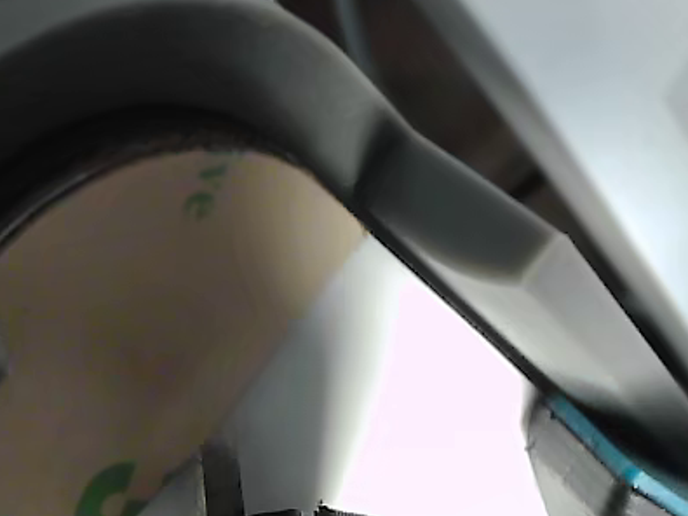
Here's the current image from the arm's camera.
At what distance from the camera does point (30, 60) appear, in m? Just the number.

0.088

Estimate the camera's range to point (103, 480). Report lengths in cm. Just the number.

10.7

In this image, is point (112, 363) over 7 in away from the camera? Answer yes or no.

No.

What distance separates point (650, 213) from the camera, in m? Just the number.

0.345

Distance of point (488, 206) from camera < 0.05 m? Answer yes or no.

No.

